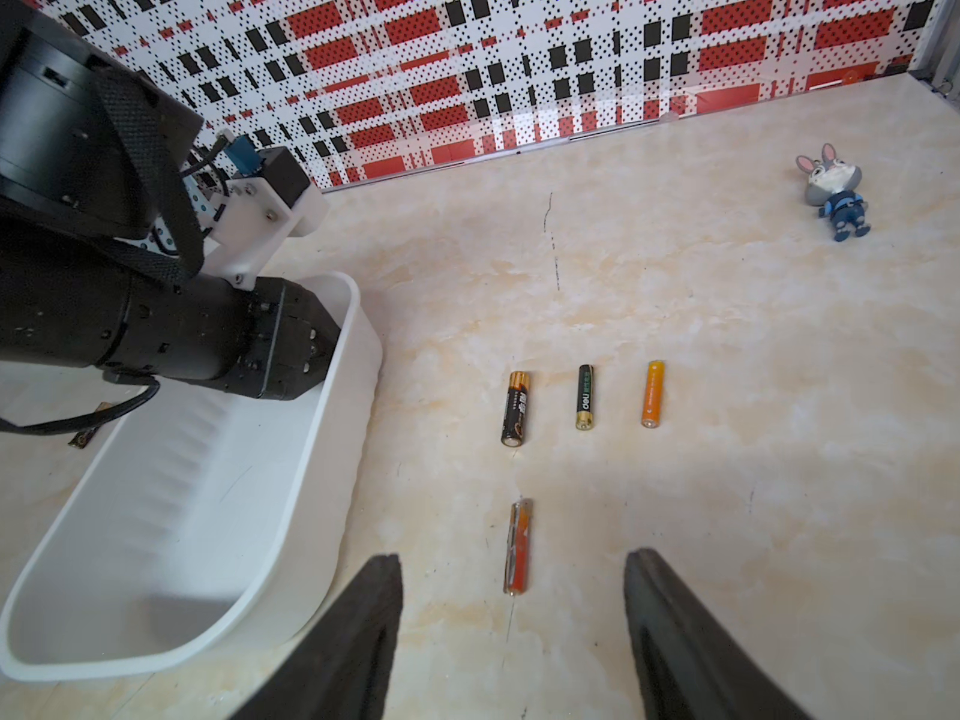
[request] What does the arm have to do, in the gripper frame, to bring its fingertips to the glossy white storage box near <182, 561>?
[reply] left: 22.5 cm / down: 15.3 cm / forward: 12.4 cm
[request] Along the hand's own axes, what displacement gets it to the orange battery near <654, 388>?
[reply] right: 9.3 cm / down: 4.7 cm / forward: 16.3 cm
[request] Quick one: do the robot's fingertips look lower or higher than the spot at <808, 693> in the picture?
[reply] higher
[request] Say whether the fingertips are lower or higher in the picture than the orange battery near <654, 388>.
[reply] lower
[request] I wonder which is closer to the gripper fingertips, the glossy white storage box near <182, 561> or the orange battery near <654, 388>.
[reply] orange battery
